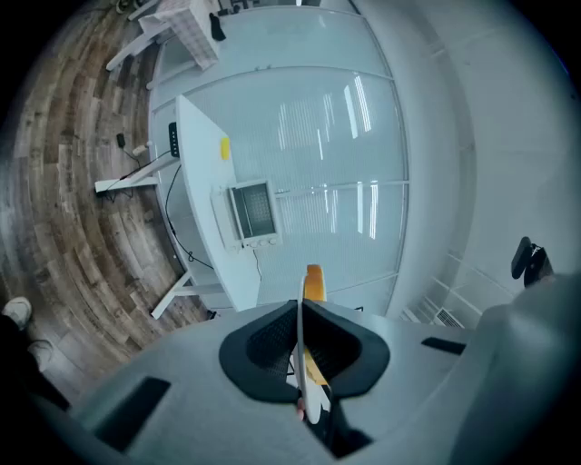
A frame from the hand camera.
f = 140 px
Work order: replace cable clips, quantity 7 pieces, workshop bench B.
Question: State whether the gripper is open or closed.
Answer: The gripper's jaws look closed or nearly closed, with a thin pale piece between them.

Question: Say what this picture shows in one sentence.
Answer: A fisheye view, turned on its side, shows a gripper in a room with a wood-look floor, a white table and a white appliance resembling a microwave or toaster oven.

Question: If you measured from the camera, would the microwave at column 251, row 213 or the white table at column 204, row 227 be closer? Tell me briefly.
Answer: Going with the white table.

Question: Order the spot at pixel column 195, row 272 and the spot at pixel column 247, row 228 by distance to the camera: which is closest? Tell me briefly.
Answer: Going with the spot at pixel column 247, row 228.

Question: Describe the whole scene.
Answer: The view is a sideways fisheye image of a bright room with a wood-look floor and pale, glossy wall panels that reflect strips of light. A white table holds a white box-shaped appliance and a small yellow item, with a black power strip and cables near its edge. A dark gripper is in the foreground, and a person's shoes are visible at the left edge.

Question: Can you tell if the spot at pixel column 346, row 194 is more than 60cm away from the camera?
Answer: yep

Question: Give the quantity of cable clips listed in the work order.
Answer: 7 pieces

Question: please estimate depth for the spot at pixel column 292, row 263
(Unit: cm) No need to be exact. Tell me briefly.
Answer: 129cm or so.

